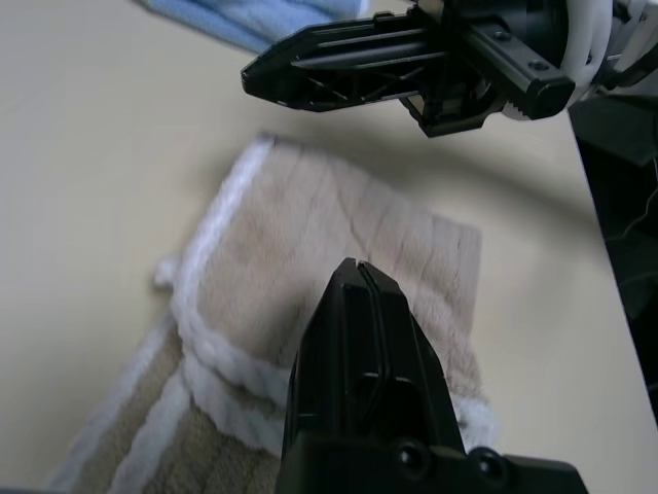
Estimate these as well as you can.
Input: I want to know how far the spot at pixel (406, 332) is from the camera.
A: 75.8 centimeters
B: 38.3 centimeters
C: 19.4 centimeters
D: 9.8 centimeters
Output: D: 9.8 centimeters
Input: What's the camera's distance to the spot at pixel (361, 280)?
A: 5.8 centimeters
B: 11.4 centimeters
C: 22.3 centimeters
Output: B: 11.4 centimeters
Input: Is the spot at pixel (369, 334) at less than 6 centimeters from the camera?
A: No
B: Yes
Output: A: No
